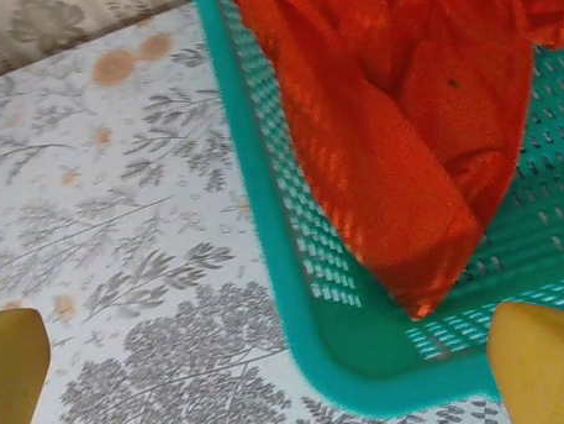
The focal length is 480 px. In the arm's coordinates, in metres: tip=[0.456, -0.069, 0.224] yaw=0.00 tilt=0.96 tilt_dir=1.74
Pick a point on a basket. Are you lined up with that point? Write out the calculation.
Basket: pixel (358, 362)
Going straight down, the gripper lands at: (331, 368)
Error right in the picture: about 0.010 m
Error up in the picture: about 0.002 m
Picture right, in the arm's axes = (cos(yaw), sin(yaw)) = (cos(0.00), sin(0.00)) = (1.000, 0.000)
Picture up, in the arm's axes = (-sin(yaw), cos(yaw)) = (0.000, 1.000)
Move = error right * picture right + error up * picture up = 0.010 * (1.000, 0.000) + 0.002 * (0.000, 1.000) = (0.010, 0.002) m
New position = tip + move = (0.456, -0.069) + (0.010, 0.002) = (0.466, -0.067) m
Distance to move = sqrt(0.010^2 + 0.002^2) = 0.010 m
Lined up (within 0.02 m)? 0.010 < 0.02, so yes
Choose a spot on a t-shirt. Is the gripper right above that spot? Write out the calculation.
T-shirt: pixel (407, 61)
Going straight down, the gripper lands at: (331, 368)
Error right in the picture: about 0.059 m
Error up in the picture: about 0.195 m
Picture right, in the arm's axes = (cos(yaw), sin(yaw)) = (cos(0.00), sin(0.00)) = (1.000, 0.000)
Picture up, in the arm's axes = (-sin(yaw), cos(yaw)) = (0.000, 1.000)
Move = error right * picture right + error up * picture up = 0.059 * (1.000, 0.000) + 0.195 * (0.000, 1.000) = (0.059, 0.195) m
New position = tip + move = (0.456, -0.069) + (0.059, 0.195) = (0.515, 0.126) m
Distance to move = sqrt(0.059^2 + 0.195^2) = 0.204 m
Lined up (within 0.02 m)? 0.204 >= 0.02, so no
